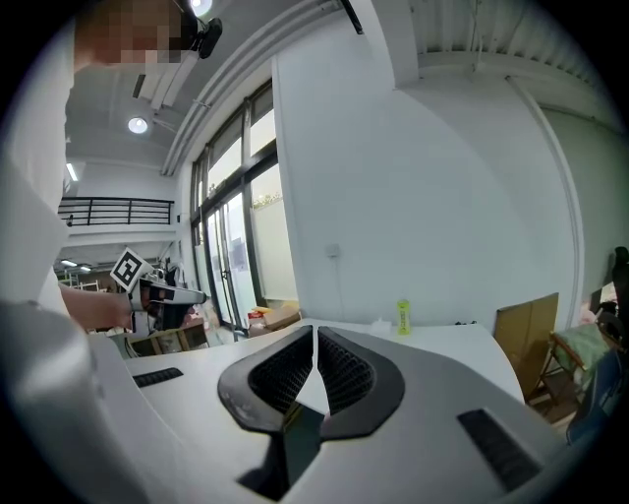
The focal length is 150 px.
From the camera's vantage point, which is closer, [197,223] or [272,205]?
[272,205]

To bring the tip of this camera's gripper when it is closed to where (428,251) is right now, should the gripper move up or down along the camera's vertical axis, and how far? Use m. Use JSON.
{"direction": "up", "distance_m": 0.054}

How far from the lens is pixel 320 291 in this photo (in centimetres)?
109.2

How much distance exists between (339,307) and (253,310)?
3.183 ft

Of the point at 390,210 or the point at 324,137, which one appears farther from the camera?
the point at 324,137

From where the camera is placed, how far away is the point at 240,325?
210.8cm

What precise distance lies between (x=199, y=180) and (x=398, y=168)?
14.074 feet

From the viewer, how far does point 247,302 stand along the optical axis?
199.2 centimetres

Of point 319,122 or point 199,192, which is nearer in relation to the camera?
point 319,122

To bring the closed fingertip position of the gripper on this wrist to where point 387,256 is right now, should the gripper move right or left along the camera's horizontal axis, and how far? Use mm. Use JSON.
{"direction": "right", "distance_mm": 451}

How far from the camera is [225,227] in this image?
222.3cm

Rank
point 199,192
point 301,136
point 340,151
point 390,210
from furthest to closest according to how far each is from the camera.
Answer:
1. point 199,192
2. point 301,136
3. point 340,151
4. point 390,210

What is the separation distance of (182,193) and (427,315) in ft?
16.648

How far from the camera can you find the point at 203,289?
278.4 centimetres

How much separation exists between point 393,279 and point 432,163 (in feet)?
2.507

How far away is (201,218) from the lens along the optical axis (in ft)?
8.542

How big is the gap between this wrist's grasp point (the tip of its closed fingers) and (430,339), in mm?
750

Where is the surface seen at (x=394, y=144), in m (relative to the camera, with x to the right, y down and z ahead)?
(0.527, -0.716, 0.796)

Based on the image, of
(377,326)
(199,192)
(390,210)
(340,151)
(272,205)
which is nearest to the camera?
(377,326)

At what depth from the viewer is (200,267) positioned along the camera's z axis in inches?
110.96

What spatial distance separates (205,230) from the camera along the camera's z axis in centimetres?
258.9

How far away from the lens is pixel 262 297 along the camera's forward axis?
183.1 centimetres

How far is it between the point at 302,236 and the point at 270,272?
0.839 m

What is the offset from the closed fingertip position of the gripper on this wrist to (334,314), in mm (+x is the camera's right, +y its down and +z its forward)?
(148, 410, 937)

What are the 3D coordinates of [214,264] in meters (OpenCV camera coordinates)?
(-1.860, 0.233, 2.437)

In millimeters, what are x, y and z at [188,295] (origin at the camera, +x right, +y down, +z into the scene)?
(-239, 83, 223)

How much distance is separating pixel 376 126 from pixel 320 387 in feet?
4.881
